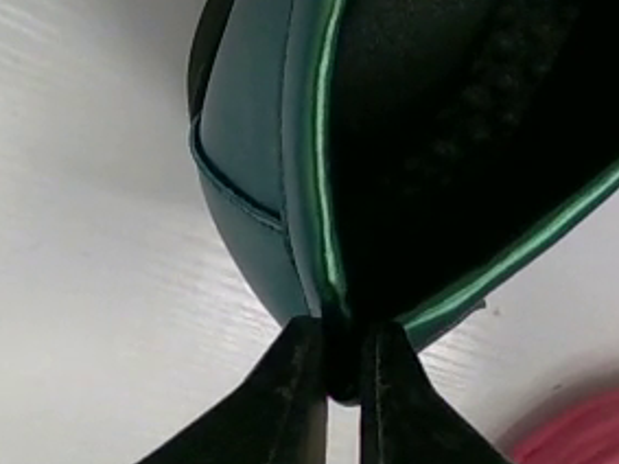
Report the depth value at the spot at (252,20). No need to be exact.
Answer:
Around 15 centimetres.
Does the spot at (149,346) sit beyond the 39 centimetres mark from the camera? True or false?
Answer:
False.
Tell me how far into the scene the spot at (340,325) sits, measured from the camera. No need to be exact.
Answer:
Around 14 centimetres.
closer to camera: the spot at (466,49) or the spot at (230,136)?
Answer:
The spot at (230,136).
